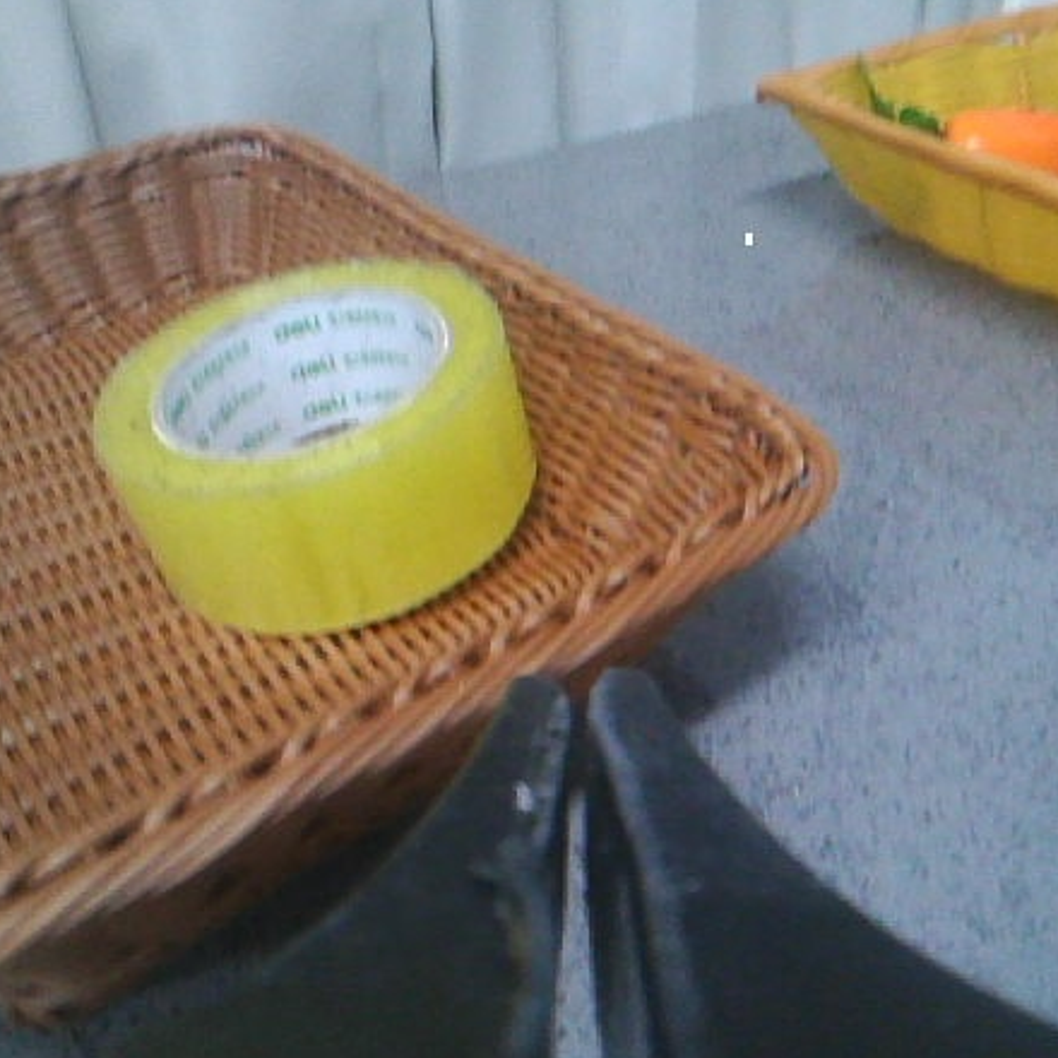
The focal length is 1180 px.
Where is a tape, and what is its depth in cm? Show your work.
Pixel: (342, 489)
Edge pixels: (123, 503), (517, 396)
Size in pixels = √((517 − 123)² + (503 − 396)²) = 408 px
True size ≈ 10.3 cm
Depth = focal length × true size ÷ size in pixels = 1180 × 10.3 ÷ 408 = 29.8 cm
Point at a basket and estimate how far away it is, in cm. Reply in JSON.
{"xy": [58, 773], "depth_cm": 27.6}
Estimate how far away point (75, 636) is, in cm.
31.8
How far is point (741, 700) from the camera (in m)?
0.306
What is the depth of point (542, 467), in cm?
35.6
